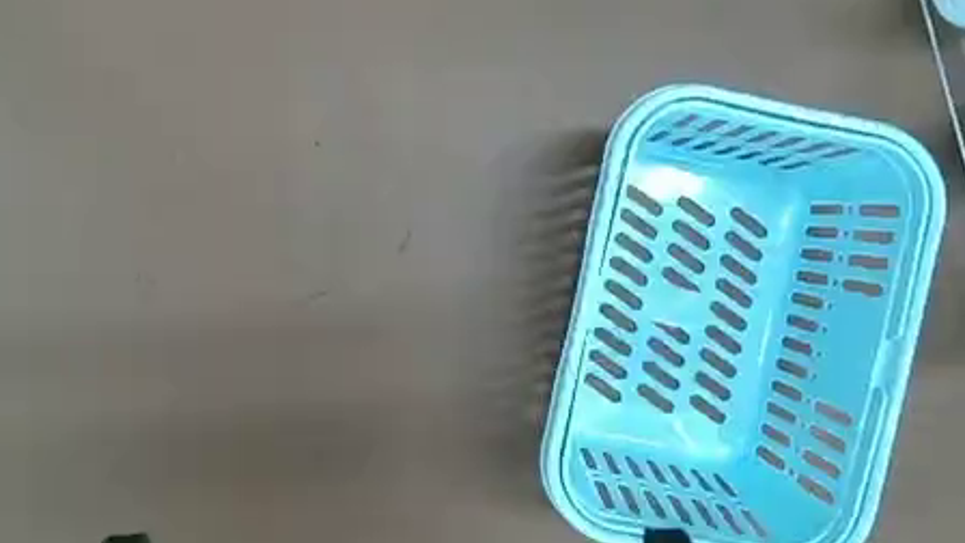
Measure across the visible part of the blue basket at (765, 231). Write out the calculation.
True size: about 19.8 cm
Edges: (576, 296), (910, 370)
Size in pixels = sqrt((910 - 576)^2 + (370 - 296)^2) = 342 px
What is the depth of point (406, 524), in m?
0.636
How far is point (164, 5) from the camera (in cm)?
61.5
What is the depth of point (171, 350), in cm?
62.8
